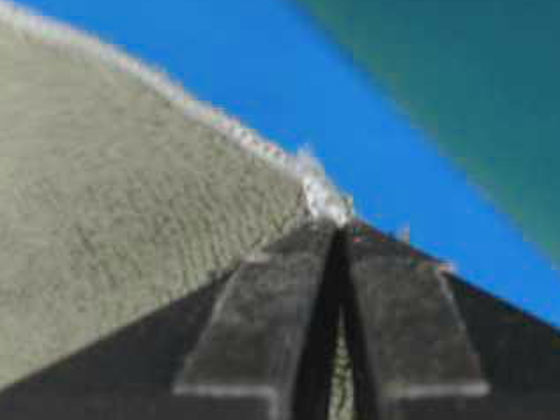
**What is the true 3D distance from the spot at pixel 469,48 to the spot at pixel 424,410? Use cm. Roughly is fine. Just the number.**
58

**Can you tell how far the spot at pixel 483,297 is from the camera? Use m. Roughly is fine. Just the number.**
0.11

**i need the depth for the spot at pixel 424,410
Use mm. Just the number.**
84

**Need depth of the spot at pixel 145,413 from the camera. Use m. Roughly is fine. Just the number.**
0.08

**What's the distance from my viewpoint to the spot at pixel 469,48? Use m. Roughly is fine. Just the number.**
0.65

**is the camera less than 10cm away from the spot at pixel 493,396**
Yes

